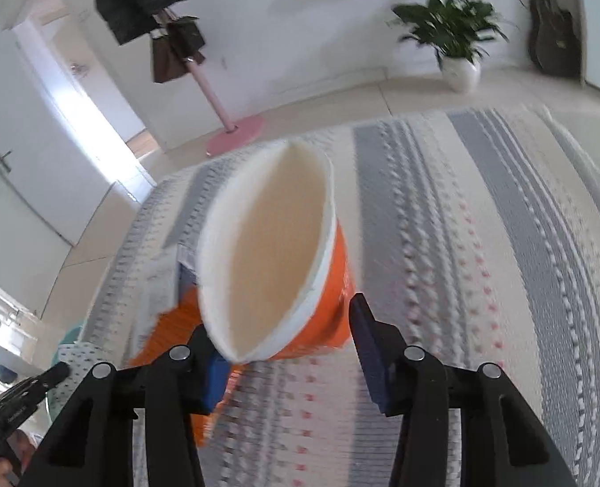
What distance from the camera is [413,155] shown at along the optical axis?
25.0 cm

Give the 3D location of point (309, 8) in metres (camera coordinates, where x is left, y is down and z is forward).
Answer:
(-0.051, -1.149, 0.966)

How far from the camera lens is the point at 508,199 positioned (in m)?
0.182

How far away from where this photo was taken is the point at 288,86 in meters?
1.345

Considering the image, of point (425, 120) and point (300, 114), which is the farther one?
point (300, 114)

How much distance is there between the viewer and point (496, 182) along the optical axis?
0.196m

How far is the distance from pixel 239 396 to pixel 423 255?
169 millimetres

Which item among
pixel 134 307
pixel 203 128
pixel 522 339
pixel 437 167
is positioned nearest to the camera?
pixel 522 339

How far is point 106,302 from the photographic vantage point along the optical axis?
29.7 centimetres

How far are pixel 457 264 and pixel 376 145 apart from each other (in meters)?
0.165

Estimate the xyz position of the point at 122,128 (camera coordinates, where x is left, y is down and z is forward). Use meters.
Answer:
(2.172, -1.396, 2.609)

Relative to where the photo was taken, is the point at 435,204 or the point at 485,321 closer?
the point at 485,321

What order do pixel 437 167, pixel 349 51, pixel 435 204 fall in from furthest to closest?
pixel 349 51 > pixel 437 167 > pixel 435 204

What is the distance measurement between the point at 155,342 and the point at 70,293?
65.60 inches

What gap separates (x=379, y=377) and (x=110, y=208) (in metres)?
2.134

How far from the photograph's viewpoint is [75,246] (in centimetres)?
157.7

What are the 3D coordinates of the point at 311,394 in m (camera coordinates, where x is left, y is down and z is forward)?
(-0.008, 0.098, 0.158)

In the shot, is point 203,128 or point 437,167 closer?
point 437,167

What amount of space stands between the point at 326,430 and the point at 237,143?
1.353 meters

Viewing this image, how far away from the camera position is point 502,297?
0.145 meters

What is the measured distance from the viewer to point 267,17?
1019 millimetres

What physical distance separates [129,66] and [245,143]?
3.316 ft

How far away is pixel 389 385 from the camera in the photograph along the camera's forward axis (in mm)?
68
